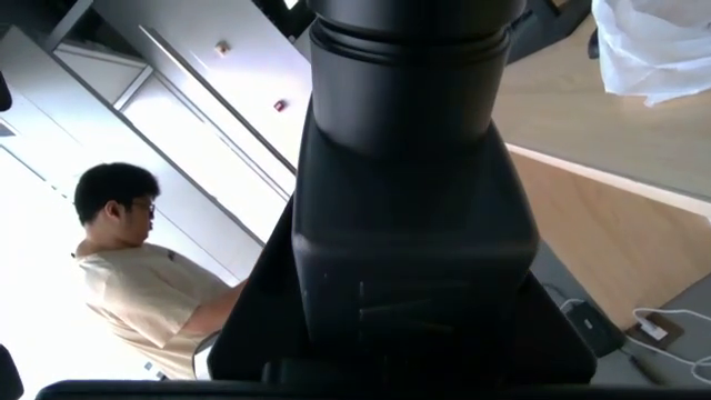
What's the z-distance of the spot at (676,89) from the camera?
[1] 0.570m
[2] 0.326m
[2] 0.326m
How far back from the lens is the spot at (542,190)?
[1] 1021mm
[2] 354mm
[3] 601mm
[1] 1021mm
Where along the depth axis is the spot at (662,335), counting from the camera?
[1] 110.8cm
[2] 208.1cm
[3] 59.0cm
[1] 110.8cm
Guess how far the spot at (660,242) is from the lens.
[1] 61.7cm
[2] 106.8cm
[2] 106.8cm
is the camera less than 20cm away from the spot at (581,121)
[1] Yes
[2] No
[2] No
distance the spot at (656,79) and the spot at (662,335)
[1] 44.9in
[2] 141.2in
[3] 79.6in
[1] 44.9in
